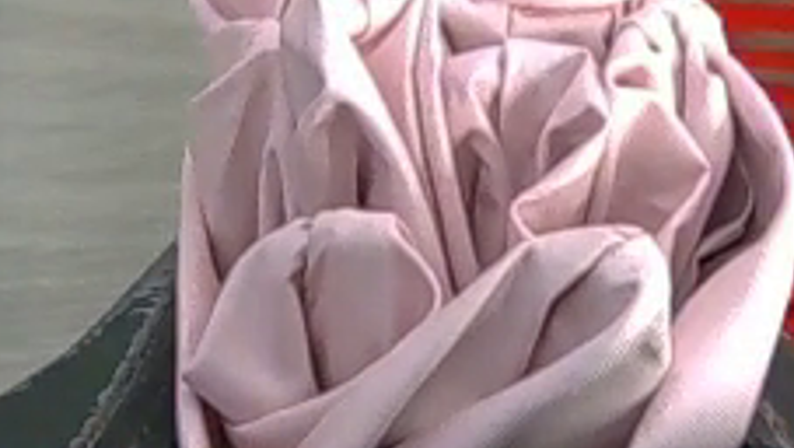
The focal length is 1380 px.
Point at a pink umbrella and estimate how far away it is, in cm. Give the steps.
Location: (494, 197)
Endpoints: (180, 407), (753, 407)
Size in pixels = 753 - 180 = 573 px
Physical size ≈ 4.3 cm
Depth = focal length × physical size / size in pixels = 1380 × 4.3 / 573 = 10.4 cm
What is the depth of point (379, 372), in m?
0.095
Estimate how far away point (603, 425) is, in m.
0.095
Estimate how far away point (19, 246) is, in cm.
29.1
